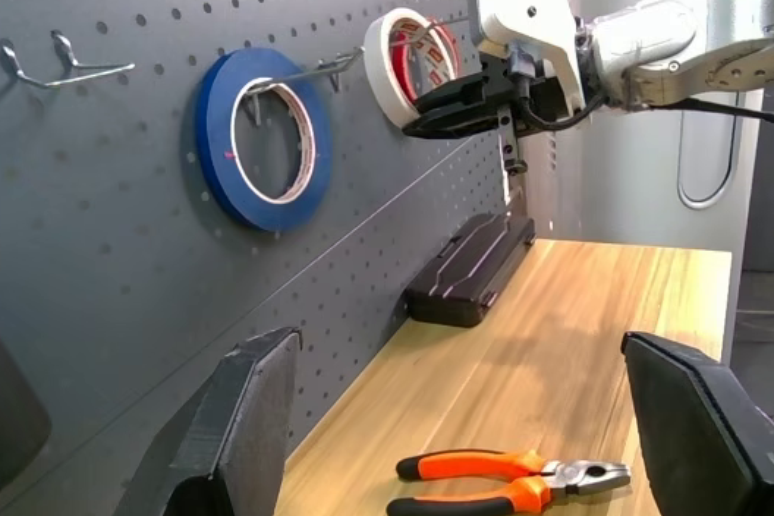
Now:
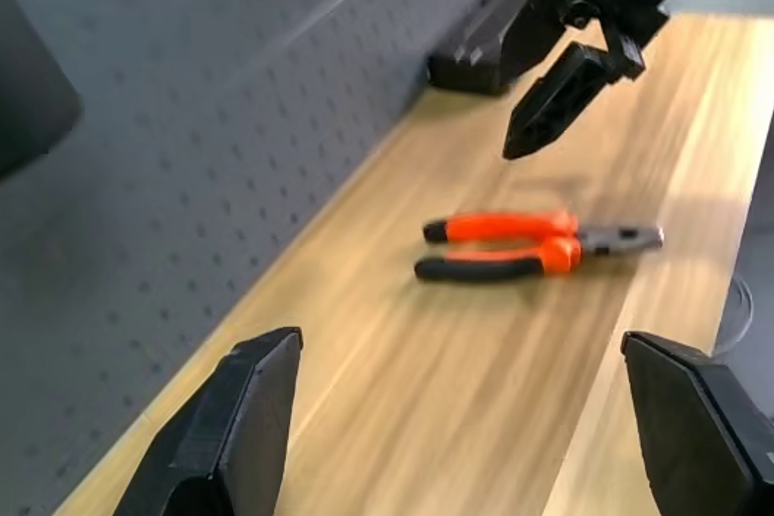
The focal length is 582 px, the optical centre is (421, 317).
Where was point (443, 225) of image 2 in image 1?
[416, 462]
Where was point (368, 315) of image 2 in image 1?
out of view
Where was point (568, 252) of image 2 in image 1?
[537, 493]
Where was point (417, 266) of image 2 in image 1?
[389, 507]
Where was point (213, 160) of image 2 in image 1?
hidden
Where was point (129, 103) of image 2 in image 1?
[114, 374]
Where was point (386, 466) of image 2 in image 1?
out of view
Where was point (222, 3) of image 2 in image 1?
[209, 278]
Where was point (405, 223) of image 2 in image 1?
[381, 457]
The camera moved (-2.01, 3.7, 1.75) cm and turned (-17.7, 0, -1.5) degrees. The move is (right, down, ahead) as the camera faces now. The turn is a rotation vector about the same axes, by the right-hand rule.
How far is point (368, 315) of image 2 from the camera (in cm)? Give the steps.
Match in image 1: out of view, so can't triangulate
Estimated depth ≈ 37.1 cm
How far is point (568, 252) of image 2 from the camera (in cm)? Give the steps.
Match in image 1: (537, 493)
Lens distortion: small
Corrected for the turn = (537, 493) rotated by (17.7, 0, 1.5) degrees = (530, 311)
Parallax in y = 311 - 252 = 59 px
Pixels from centre = 311 - 317 = -6 px
Depth = (focal length × move down - pixels from centre × move ahead) / parallax = (582 × 3.7 - (-6) × 1.75) / 59 = (2153.4 - (-10.5)) / 59 = 2163.9 / 59 = 36.7 cm
